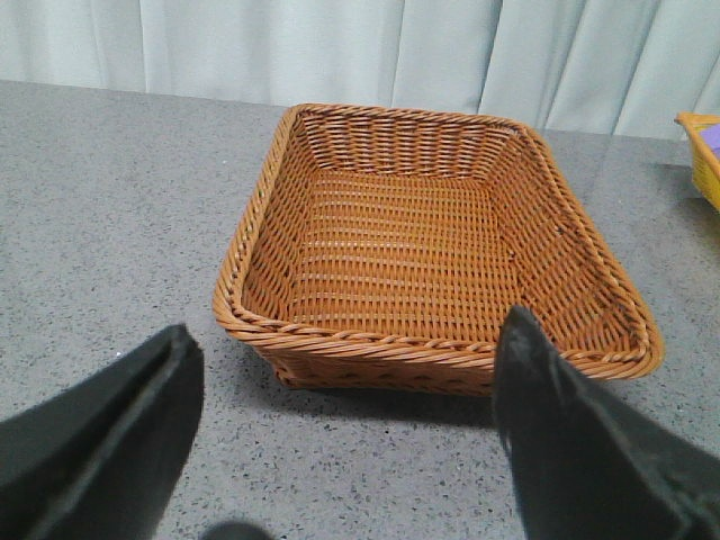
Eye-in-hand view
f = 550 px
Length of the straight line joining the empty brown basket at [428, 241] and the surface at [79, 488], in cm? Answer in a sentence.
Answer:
They're about 40.2 centimetres apart.
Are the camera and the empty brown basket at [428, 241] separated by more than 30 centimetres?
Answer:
yes
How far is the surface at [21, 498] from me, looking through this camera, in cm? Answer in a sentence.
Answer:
That's 6.0 centimetres.
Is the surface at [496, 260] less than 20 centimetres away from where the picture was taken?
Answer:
no
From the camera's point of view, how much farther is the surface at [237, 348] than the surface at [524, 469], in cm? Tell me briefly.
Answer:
About 25.7 centimetres.
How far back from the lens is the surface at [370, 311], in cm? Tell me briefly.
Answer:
Looks like 37.9 centimetres.
